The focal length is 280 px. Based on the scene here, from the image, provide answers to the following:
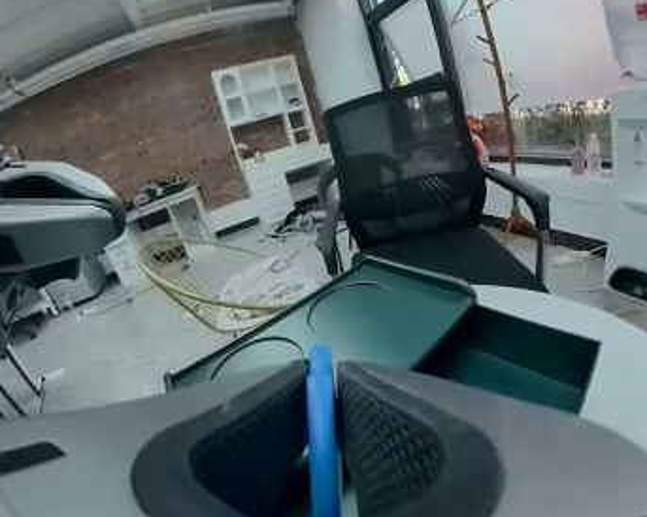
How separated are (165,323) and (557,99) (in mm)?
3375

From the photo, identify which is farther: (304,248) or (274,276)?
(304,248)

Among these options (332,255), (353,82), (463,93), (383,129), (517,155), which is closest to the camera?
(332,255)

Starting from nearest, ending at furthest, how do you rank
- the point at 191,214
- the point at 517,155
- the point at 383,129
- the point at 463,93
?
1. the point at 383,129
2. the point at 517,155
3. the point at 463,93
4. the point at 191,214

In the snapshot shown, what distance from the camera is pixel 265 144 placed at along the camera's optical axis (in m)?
3.730

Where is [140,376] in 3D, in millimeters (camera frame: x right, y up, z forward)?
(-1129, -764, 1566)

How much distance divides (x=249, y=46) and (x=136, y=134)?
1.989 m

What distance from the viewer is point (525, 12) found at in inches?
50.88

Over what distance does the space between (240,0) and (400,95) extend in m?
3.800

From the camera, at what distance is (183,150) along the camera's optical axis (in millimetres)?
3447

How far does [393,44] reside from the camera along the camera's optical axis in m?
2.550

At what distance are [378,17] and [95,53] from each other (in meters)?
3.400

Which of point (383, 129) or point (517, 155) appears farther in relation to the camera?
point (517, 155)

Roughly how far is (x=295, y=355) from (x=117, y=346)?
2394mm

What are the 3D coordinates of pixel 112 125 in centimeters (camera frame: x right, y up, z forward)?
(-282.7, 169.6, 300.0)

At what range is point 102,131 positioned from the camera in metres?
2.978

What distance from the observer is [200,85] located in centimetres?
322.4

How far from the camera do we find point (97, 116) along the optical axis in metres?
2.880

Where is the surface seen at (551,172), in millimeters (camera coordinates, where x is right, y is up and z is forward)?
(1523, 528, 1545)

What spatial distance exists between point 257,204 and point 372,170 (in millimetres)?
2604

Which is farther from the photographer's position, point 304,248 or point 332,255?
point 304,248

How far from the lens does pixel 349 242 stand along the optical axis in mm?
2438

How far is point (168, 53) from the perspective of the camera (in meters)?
2.922
